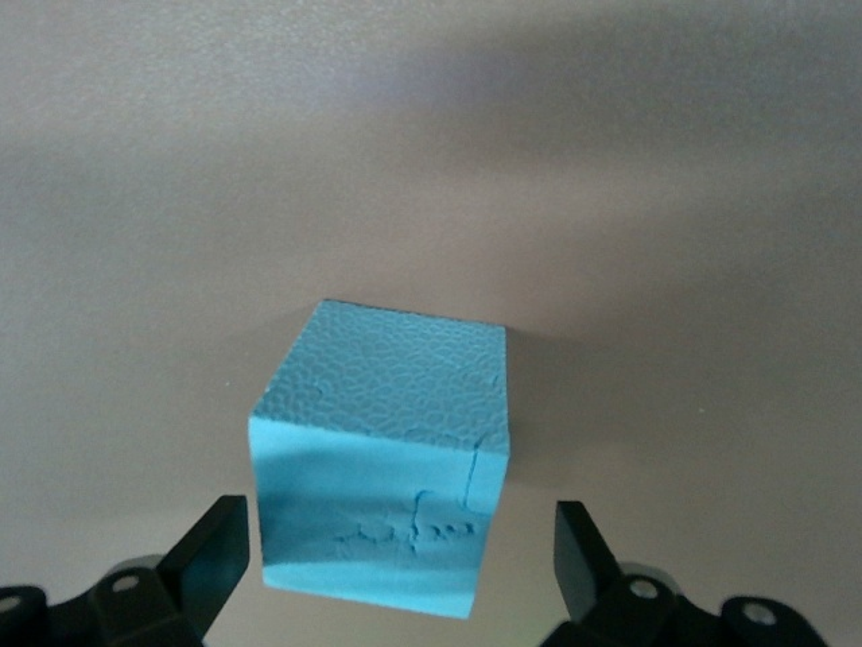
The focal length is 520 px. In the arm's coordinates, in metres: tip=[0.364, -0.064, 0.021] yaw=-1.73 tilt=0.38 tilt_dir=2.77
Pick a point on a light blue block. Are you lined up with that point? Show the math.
Light blue block: pixel (379, 425)
Going straight down, the gripper lands at: (402, 526)
Offset right in the picture: about 0.000 m
Offset up in the picture: about 0.056 m
Picture right, in the arm's axes = (cos(yaw), sin(yaw)) = (cos(-1.73), sin(-1.73)) = (-0.159, -0.987)
Picture up, in the arm's axes = (-sin(yaw), cos(yaw)) = (0.987, -0.159)
Move = offset right * picture right + offset up * picture up = 0.000 * (-0.159, -0.987) + 0.056 * (0.987, -0.159) = (0.055, -0.009) m
Target = tip + move = (0.364, -0.064) + (0.055, -0.009) = (0.419, -0.073) m
Distance to move = sqrt(0.055^2 + (-0.009)^2) = 0.056 m
Lined up (within 0.02 m)? 0.056 >= 0.02, so no
